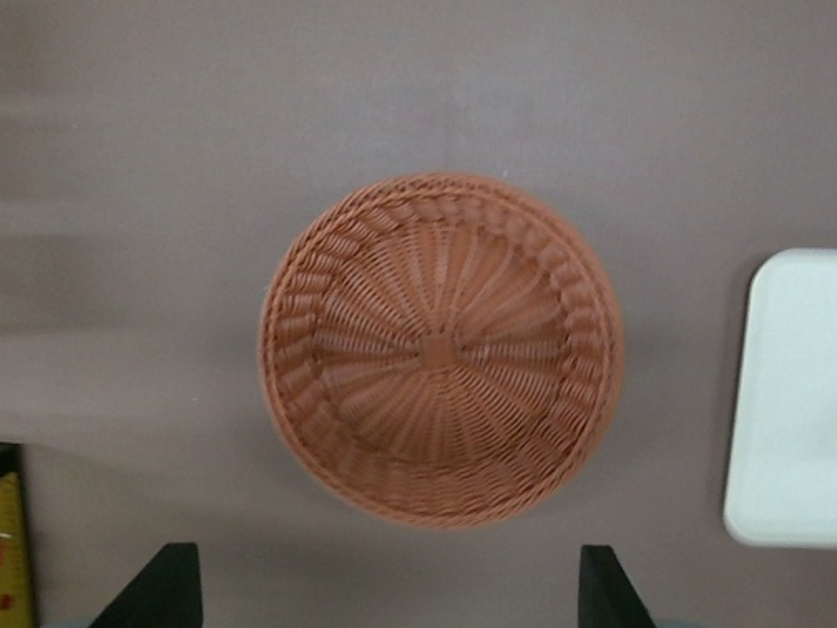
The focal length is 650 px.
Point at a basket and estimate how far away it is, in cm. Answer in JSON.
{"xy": [440, 354], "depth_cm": 55.7}
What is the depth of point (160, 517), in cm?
61.7
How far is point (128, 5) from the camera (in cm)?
52.2
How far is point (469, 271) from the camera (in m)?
0.54
